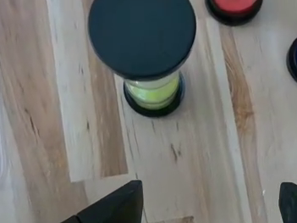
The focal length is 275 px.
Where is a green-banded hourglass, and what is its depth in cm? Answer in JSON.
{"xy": [144, 50], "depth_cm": 11.5}
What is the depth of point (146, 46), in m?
0.12
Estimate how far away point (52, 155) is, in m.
0.21
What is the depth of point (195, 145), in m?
0.21
